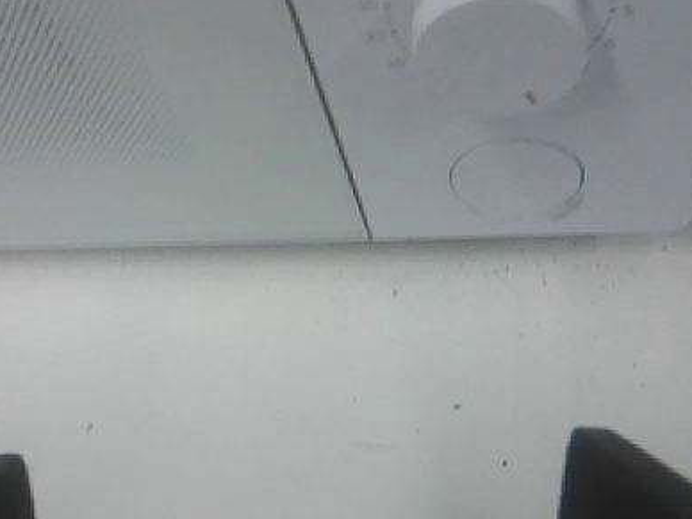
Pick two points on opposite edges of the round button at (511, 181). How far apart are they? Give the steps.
Physical size: about 3.4 cm
Edge pixels: (450, 181), (580, 181)
Size in pixels = 580 - 450 = 130 px
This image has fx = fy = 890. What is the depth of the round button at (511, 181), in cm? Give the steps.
Distance from the camera = focal length * physical size / size in pixels = 890 * 3.4 / 130 = 23.3 cm
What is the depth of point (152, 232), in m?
0.293
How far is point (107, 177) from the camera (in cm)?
27.0
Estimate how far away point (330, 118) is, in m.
0.234
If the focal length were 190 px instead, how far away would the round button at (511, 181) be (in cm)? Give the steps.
Distance from the camera = focal length * physical size / size in pixels = 190 * 3.4 / 130 = 5.0 cm
